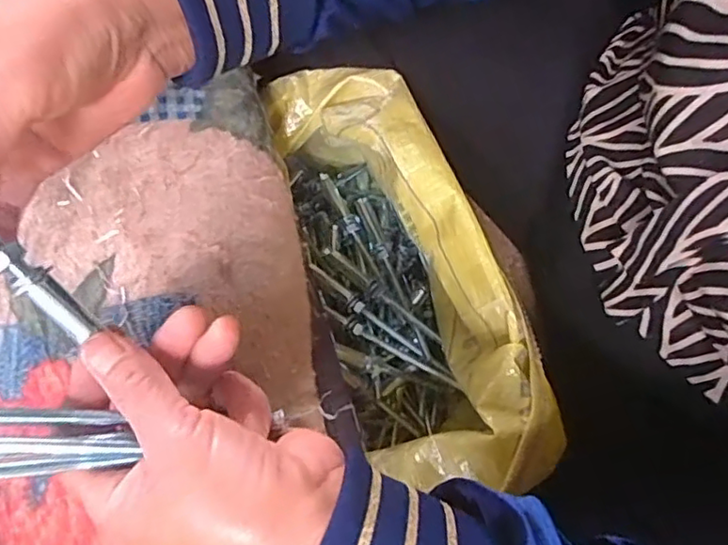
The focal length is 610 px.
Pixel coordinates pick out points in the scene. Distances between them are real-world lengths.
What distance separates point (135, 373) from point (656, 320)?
10.48 inches

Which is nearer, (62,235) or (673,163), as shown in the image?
(673,163)

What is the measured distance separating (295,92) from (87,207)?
0.176 metres

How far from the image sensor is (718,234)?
25.0 centimetres

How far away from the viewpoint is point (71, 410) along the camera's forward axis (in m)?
0.237

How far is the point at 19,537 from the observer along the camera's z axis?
0.285 meters

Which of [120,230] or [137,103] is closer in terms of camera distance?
[137,103]

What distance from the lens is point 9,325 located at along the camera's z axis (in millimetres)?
318

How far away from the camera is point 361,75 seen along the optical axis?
41.9cm

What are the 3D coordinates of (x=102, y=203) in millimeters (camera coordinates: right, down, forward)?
(-142, -38, 333)

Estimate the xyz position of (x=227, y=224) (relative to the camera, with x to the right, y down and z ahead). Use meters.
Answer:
(-0.075, -0.026, 0.335)

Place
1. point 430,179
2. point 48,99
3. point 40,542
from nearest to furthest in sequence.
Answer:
point 48,99, point 40,542, point 430,179

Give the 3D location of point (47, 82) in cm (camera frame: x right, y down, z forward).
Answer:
(-11.2, -6.8, 21.7)

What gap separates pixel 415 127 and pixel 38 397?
0.258 metres

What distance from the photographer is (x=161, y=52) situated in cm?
25.8

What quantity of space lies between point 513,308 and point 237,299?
0.488 feet

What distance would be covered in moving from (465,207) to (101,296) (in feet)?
0.669

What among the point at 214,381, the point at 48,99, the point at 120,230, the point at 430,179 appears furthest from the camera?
the point at 430,179

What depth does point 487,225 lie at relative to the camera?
1.747ft

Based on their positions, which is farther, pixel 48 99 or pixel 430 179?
pixel 430 179

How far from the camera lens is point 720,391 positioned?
32.0 centimetres

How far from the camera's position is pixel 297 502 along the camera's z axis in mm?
205

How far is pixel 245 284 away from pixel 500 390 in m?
0.148
